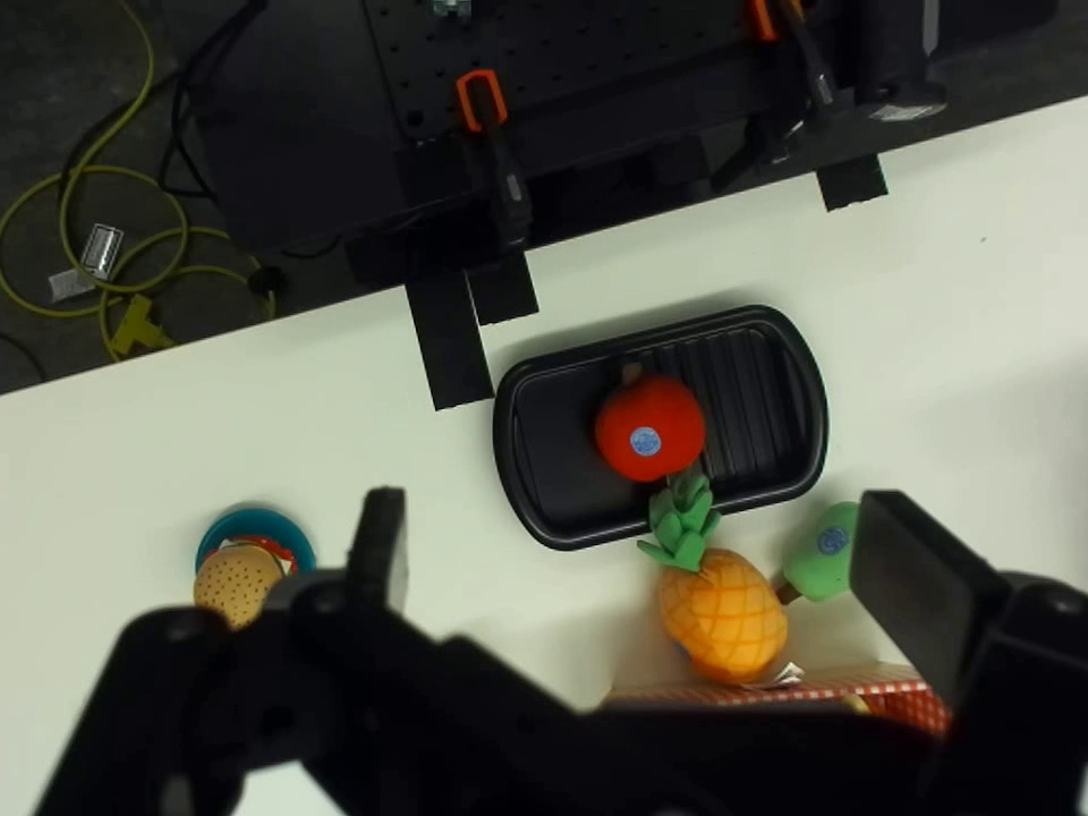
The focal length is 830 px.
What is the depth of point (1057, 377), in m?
0.66
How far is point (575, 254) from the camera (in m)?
0.66
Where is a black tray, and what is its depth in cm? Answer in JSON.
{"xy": [737, 353], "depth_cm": 65.6}
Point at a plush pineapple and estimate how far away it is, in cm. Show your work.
Pixel: (721, 610)
Endpoints: (652, 498), (759, 675)
Size in the image = sqrt((759 - 652)^2 + (675 - 498)^2) = 207 px
Physical size: about 14.6 cm
Distance from the camera = focal length * physical size / size in the image = 830 * 14.6 / 207 = 58.5 cm
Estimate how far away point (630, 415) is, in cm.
59.9
